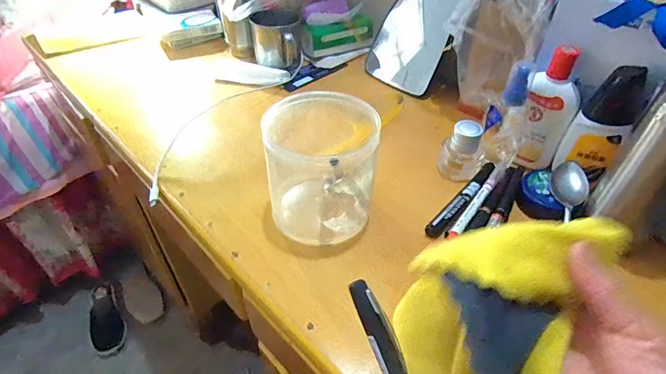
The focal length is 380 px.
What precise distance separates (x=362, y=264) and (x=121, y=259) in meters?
1.010

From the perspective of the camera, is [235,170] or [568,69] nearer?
[568,69]

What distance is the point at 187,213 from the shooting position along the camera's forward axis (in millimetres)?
440

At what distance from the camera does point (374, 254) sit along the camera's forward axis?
15.74 inches

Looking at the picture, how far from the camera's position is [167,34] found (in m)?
0.736

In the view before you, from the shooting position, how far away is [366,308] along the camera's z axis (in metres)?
0.213

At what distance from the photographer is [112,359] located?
1.050 metres

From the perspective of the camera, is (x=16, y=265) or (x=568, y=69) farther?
(x=16, y=265)

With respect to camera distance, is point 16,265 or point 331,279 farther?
point 16,265

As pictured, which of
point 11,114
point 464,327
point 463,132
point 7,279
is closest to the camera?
point 464,327

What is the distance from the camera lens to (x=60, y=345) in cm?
109.0

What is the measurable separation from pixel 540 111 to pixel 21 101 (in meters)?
1.074

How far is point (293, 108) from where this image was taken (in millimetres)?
411

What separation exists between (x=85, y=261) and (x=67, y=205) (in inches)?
7.44

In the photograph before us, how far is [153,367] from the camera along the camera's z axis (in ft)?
3.396

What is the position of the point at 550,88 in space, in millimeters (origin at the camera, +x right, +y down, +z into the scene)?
(243, -110, 430)

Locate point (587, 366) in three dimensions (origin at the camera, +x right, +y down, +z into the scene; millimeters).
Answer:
(157, 111, 237)

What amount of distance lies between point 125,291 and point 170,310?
159 mm

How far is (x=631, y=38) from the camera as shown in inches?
14.88

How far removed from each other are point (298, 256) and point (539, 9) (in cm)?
37.7

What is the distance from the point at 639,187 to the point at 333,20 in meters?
0.519

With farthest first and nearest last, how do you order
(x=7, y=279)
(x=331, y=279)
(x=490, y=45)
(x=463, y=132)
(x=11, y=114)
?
(x=7, y=279) > (x=11, y=114) > (x=490, y=45) > (x=463, y=132) > (x=331, y=279)

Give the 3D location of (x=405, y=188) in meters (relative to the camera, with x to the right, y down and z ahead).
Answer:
(0.090, 0.002, 0.476)
